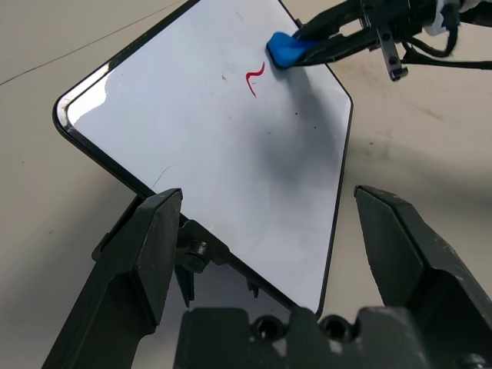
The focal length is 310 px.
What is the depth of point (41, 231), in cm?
22.2
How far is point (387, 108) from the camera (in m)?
0.380
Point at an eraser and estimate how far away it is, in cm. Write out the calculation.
Position in the image: (286, 50)
Opposite edges: (277, 31), (300, 57)
Span in the image = sqrt((300 - 277)^2 + (57 - 31)^2) = 35 px
Real span ≈ 3.3 cm
Depth = focal length * real span / span in the image = 310 * 3.3 / 35 = 29.2 cm
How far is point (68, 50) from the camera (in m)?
0.402
